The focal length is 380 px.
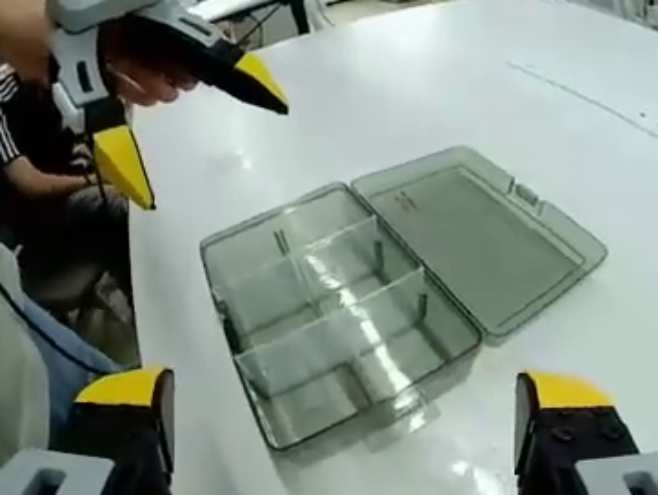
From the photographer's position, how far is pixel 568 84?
17.23 inches

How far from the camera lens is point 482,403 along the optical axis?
195 mm

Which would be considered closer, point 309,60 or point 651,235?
point 651,235

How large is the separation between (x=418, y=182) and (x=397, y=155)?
0.085 m

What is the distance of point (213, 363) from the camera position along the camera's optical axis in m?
0.247

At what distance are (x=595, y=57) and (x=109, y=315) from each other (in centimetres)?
159.1

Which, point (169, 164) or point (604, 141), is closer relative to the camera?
point (604, 141)

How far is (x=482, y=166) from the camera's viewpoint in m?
0.300

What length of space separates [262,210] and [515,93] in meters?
0.361

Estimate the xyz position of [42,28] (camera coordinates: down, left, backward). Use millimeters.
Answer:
(-137, 192, -169)

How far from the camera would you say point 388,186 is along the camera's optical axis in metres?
0.299

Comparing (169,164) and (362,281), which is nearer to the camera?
(362,281)

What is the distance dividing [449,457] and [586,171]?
29.1 cm

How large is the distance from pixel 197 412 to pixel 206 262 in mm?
101

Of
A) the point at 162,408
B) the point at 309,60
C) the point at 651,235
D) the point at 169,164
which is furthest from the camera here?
the point at 309,60

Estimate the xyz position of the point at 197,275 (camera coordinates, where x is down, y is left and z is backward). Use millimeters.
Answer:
(25, 109, -307)

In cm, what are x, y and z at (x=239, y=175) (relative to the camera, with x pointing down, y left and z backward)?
(-7.6, 9.7, -40.2)

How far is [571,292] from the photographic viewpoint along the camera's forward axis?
0.229 m

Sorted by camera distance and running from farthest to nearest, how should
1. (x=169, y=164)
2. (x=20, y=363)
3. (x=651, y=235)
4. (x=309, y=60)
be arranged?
(x=309, y=60)
(x=169, y=164)
(x=651, y=235)
(x=20, y=363)

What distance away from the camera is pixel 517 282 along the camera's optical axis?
8.79 inches

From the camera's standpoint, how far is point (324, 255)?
0.246 metres

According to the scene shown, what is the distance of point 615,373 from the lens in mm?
179

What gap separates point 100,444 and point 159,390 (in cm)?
2.7
